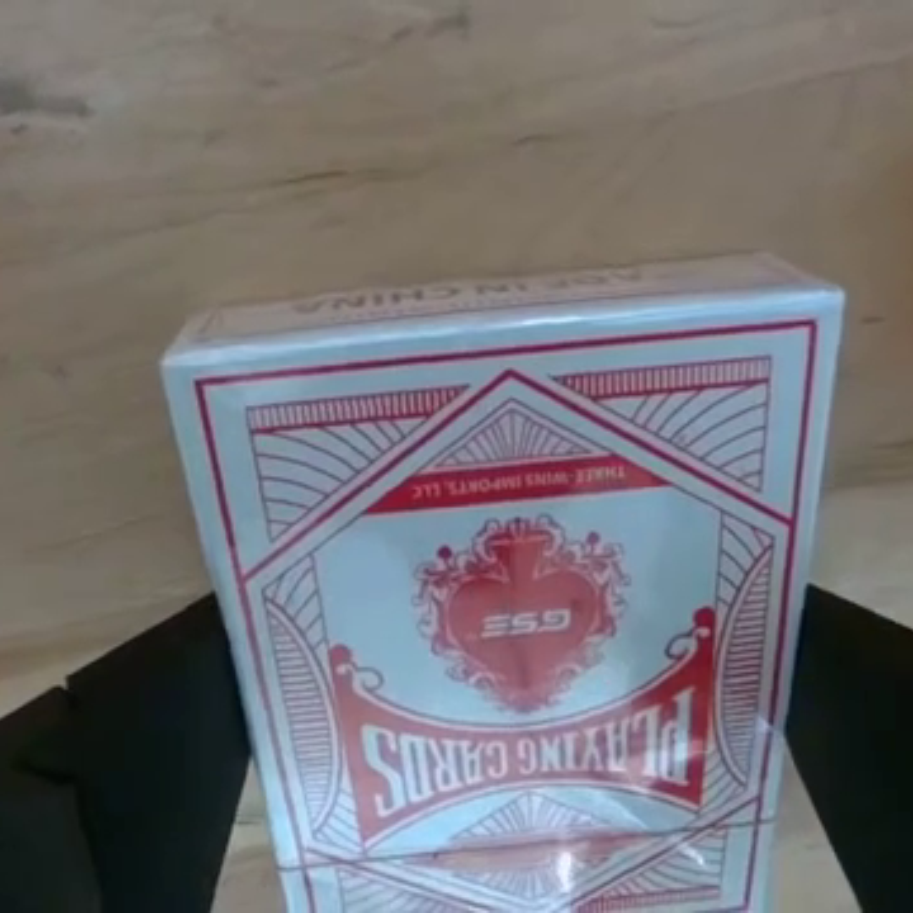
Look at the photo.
Straight-line range from the fingertips to the red-and-white playing-card box @ (x=503, y=609): 23 millimeters.
